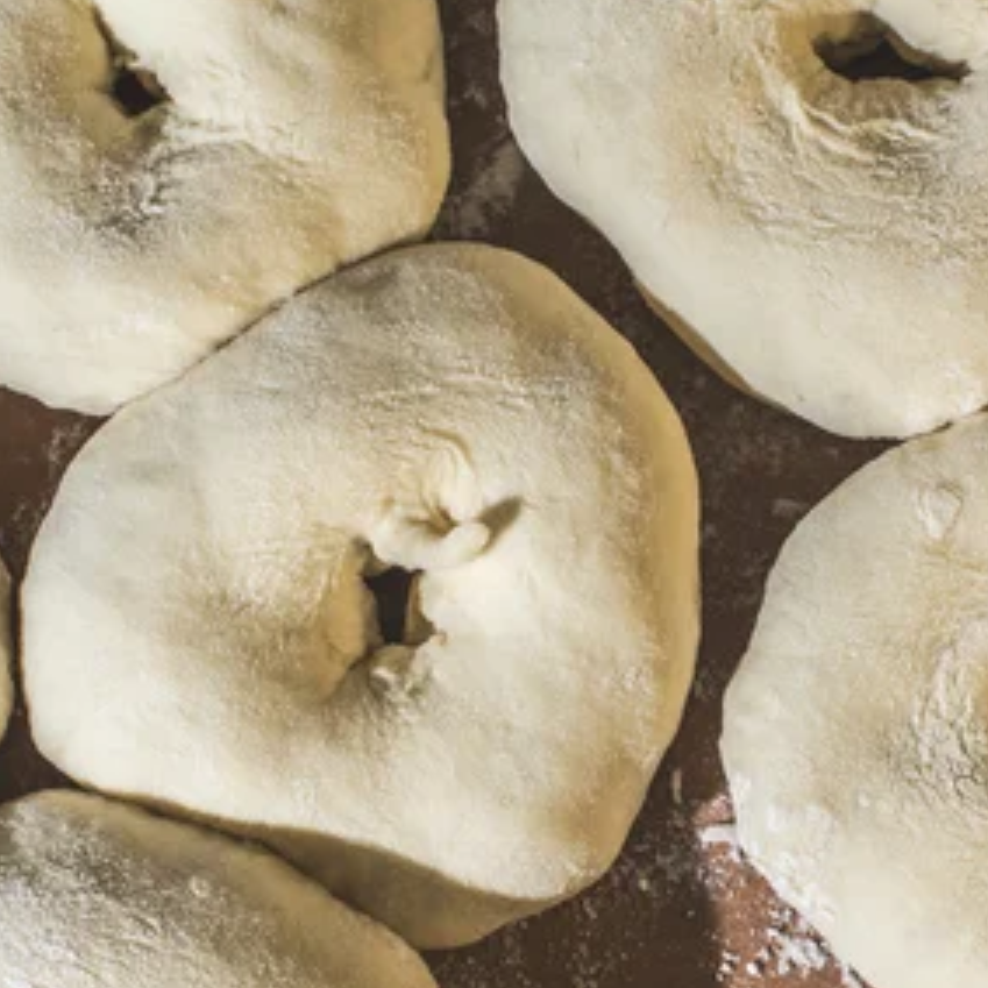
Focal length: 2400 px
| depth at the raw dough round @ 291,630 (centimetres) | 34 |
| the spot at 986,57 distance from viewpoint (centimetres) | 35 |
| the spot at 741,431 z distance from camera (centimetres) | 37 |
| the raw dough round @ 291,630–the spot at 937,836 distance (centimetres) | 10 |
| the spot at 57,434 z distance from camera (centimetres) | 37 |
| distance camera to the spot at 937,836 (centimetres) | 34 |
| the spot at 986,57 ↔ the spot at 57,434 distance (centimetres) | 15 |
